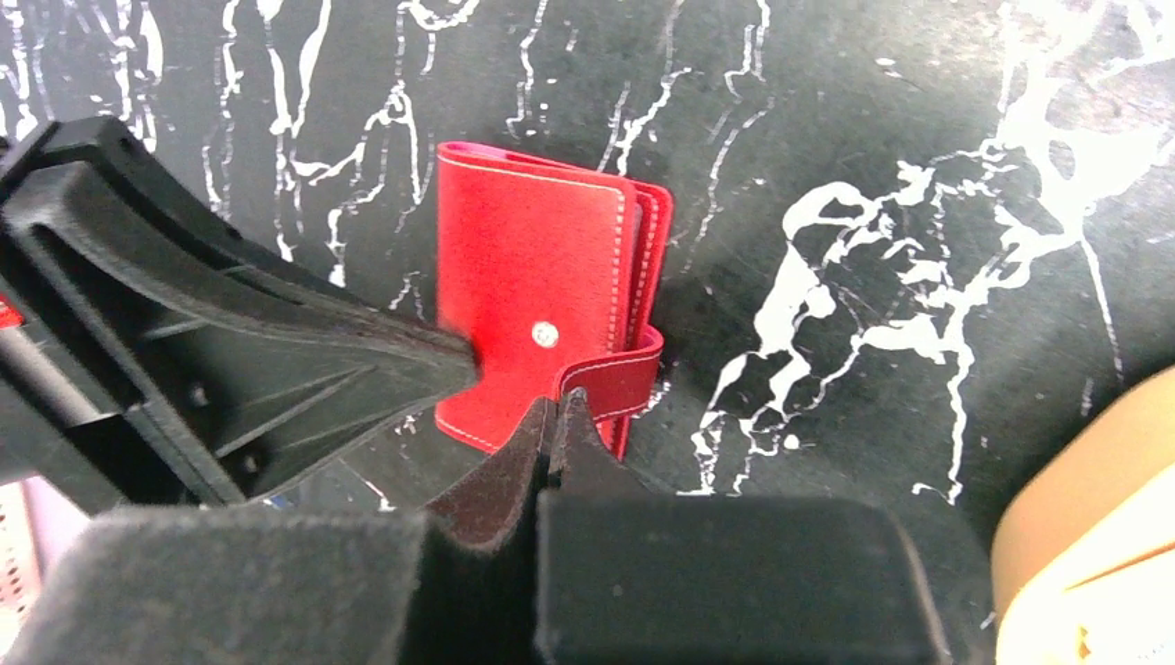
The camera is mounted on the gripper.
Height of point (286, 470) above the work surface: 7.0 centimetres
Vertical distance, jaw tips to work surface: 5.2 centimetres
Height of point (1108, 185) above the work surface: 0.0 centimetres
